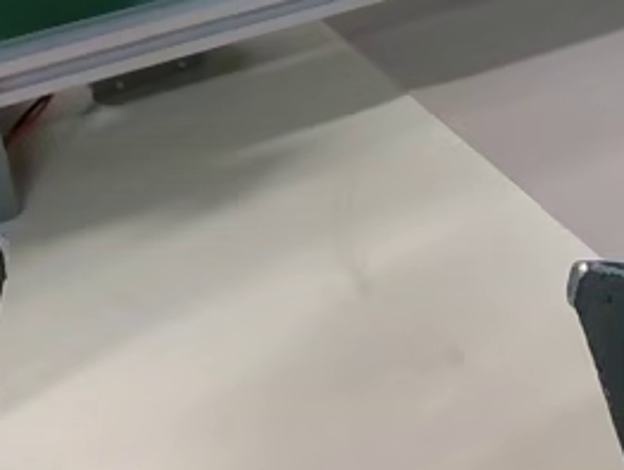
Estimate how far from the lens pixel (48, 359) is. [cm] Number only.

30.1

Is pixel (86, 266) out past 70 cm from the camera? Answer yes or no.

no

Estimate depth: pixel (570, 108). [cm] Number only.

41.1

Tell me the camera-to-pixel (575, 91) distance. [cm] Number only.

42.1

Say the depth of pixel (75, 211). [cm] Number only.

35.5

